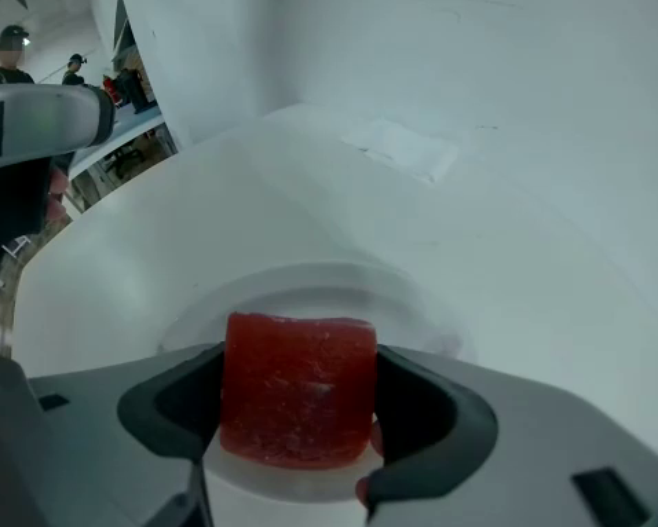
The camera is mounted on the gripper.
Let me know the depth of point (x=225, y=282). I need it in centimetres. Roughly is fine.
15 cm.
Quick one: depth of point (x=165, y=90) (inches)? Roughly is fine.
17 in.
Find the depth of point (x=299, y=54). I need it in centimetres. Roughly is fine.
26 cm.
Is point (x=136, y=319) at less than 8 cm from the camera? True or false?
False.
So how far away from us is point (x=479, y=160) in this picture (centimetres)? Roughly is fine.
22 cm.
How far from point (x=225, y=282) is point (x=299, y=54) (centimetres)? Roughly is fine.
40 cm.
